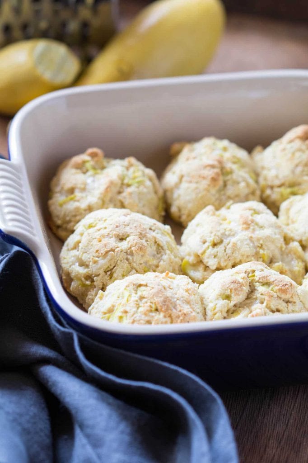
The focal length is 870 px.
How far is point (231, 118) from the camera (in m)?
0.572
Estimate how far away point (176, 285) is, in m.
0.442
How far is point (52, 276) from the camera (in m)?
0.431
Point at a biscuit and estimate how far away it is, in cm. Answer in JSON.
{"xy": [239, 242], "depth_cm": 47.9}
